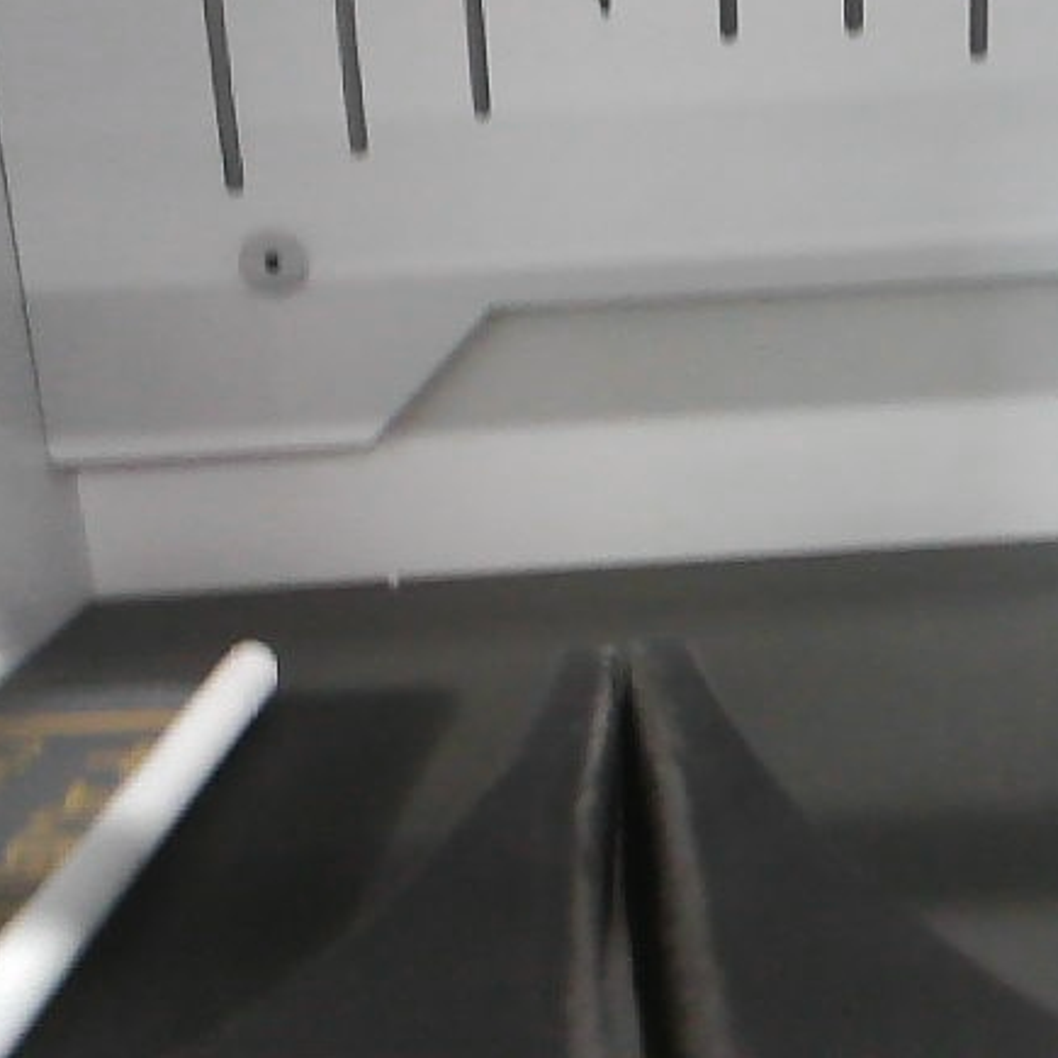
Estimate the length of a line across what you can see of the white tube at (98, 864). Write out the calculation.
Real size ≈ 3.1 cm
Endpoints: (75, 845), (126, 887)
Size in pixels = √((126 - 75)² + (887 - 845)²) = 66 px
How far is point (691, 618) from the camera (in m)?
0.910
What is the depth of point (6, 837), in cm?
65.0
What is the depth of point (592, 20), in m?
0.923
